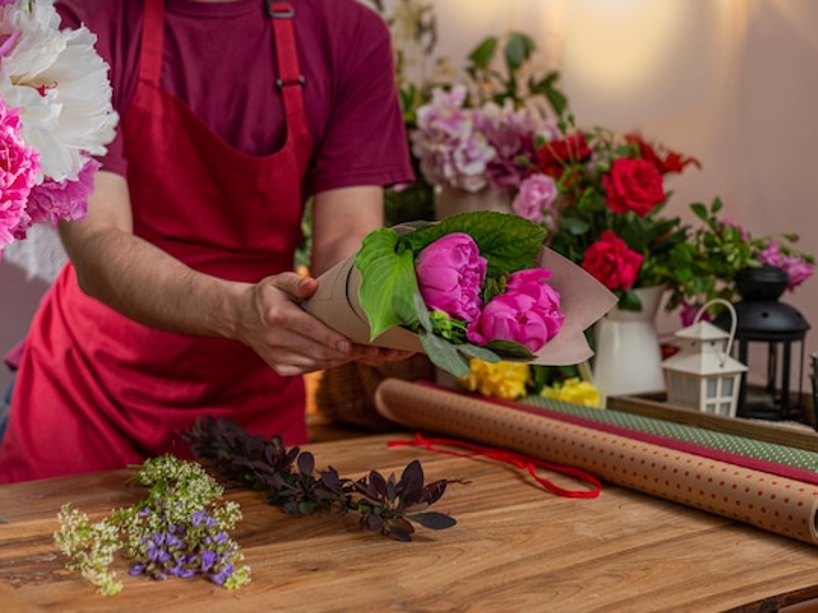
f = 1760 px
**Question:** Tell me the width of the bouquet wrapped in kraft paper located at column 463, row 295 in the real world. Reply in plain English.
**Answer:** The physical width of the bouquet wrapped in kraft paper located at column 463, row 295 comes out to 18.8 cm.

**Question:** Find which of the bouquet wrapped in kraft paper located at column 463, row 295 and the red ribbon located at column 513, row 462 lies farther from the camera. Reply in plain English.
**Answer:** Of the bouquet wrapped in kraft paper located at column 463, row 295 and the red ribbon located at column 513, row 462, the one with the larger depth is the red ribbon.

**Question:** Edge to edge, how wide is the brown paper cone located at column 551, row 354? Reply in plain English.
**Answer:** The true width of the brown paper cone located at column 551, row 354 is 19.5 cm.

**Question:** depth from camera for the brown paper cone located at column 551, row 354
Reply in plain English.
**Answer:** The z-distance from the camera to the brown paper cone located at column 551, row 354 is 206.9 cm.

